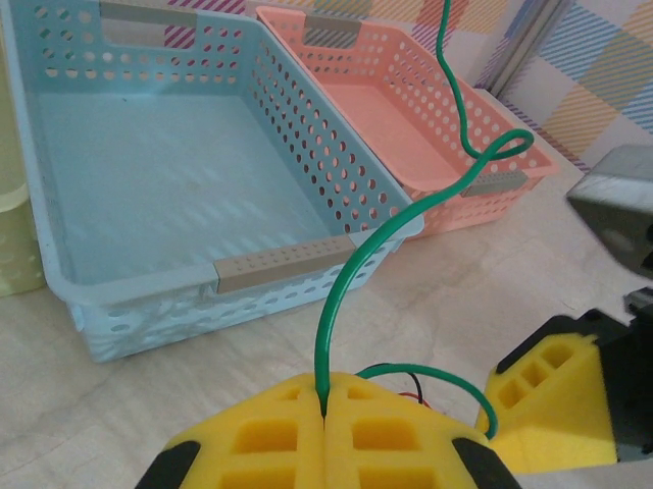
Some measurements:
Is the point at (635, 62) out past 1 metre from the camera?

No.

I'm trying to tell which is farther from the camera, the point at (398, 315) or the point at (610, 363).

The point at (398, 315).

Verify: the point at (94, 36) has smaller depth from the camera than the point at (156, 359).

No.

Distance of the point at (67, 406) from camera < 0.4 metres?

Yes.

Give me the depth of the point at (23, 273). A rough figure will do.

Roughly 0.22 metres.

